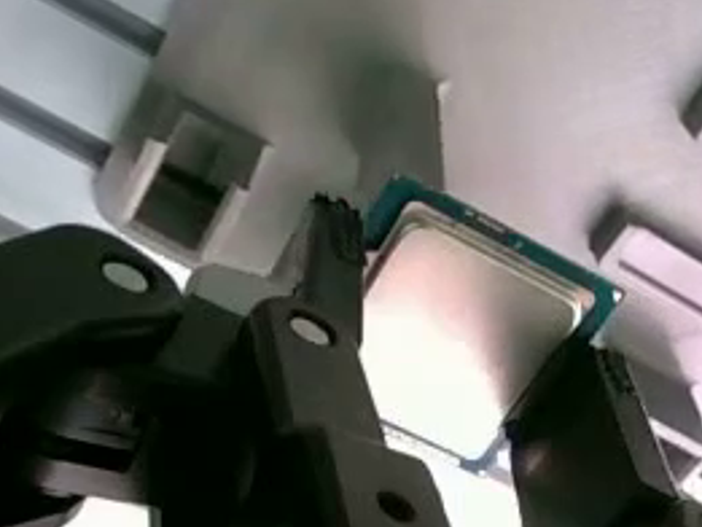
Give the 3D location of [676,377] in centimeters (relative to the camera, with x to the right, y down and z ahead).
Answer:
(11.1, 3.9, 36.0)

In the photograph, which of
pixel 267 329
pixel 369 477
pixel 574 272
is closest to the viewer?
pixel 369 477

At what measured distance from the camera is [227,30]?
0.317m

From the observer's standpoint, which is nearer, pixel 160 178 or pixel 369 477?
pixel 369 477

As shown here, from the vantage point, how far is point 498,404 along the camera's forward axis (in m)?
0.154

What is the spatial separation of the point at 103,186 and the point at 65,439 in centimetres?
24.3

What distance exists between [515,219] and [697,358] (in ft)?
0.271

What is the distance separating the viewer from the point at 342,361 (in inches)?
4.31

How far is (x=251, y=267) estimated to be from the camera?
34.9 cm

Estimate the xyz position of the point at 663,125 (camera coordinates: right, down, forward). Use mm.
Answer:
(93, -41, 322)

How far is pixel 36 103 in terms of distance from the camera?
0.335 meters

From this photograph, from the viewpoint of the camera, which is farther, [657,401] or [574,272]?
[657,401]

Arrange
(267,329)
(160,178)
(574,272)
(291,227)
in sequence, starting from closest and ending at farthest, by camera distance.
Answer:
(267,329) → (574,272) → (160,178) → (291,227)

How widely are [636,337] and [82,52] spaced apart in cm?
19.7

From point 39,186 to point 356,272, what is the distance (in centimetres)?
23.7

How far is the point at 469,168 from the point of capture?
1.084 feet

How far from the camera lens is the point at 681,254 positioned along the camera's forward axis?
330 millimetres

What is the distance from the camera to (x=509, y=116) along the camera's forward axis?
0.323 m

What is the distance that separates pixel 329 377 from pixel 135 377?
0.019 meters

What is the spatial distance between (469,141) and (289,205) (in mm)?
59

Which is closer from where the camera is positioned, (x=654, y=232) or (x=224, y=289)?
(x=224, y=289)

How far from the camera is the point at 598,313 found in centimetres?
14.9

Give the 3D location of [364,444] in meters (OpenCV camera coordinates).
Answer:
(0.001, 0.016, 0.092)
